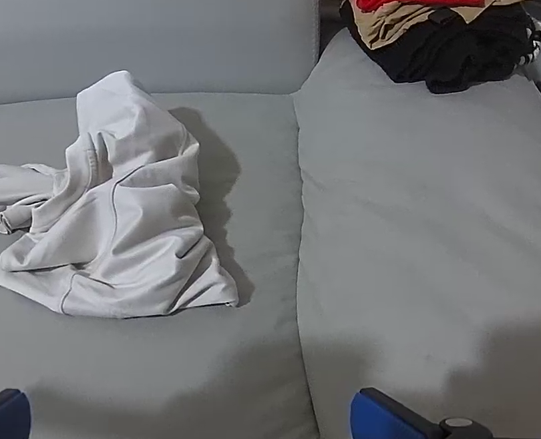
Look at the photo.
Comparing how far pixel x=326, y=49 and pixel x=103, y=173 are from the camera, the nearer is pixel x=103, y=173.
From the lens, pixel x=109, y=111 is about 49.3 cm away.
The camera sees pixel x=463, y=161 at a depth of 48.1 cm.
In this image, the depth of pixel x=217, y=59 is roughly 70.0 cm.
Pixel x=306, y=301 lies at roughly 43.5 cm from the camera.
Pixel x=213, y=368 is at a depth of 37.7 cm.
